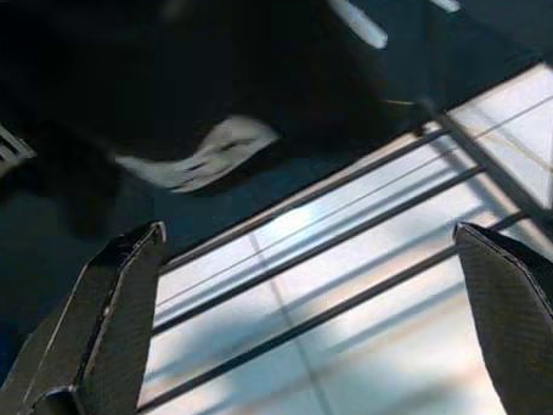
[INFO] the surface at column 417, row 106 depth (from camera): 0.955 m
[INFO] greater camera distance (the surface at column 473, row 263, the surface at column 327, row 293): The surface at column 327, row 293
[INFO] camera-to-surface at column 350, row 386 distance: 0.760 m
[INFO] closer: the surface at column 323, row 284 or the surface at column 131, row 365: The surface at column 131, row 365
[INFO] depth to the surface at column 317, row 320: 0.797 m
